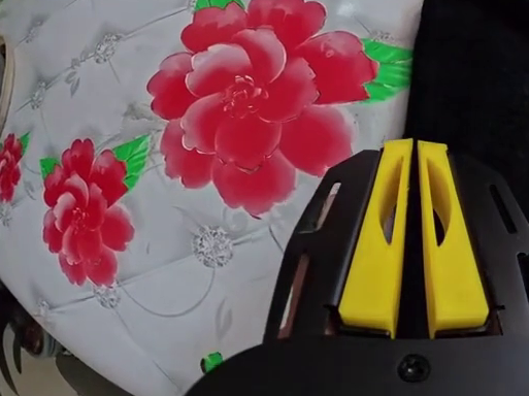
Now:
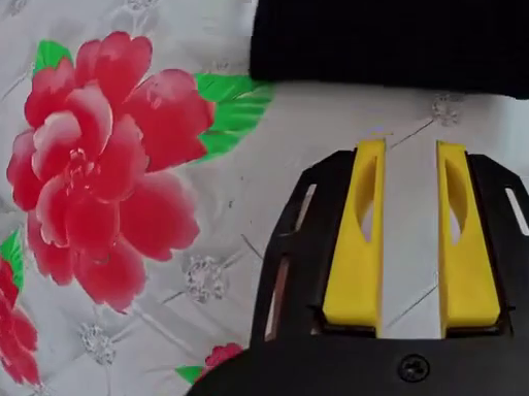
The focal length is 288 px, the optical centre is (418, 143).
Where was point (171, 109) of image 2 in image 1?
[341, 60]
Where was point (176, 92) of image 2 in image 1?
[346, 48]
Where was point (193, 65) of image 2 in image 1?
[361, 31]
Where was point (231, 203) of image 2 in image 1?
[384, 140]
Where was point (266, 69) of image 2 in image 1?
[425, 46]
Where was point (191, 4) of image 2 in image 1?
out of view
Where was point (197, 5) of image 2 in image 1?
out of view
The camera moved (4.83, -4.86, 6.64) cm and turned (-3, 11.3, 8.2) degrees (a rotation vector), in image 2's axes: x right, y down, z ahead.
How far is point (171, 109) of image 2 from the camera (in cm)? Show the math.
Match in image 1: (341, 60)
Lens distortion: too large to triangulate
Depth: about 16.1 cm
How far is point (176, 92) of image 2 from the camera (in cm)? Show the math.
Match in image 1: (346, 48)
Lens distortion: too large to triangulate
Depth: about 16.5 cm
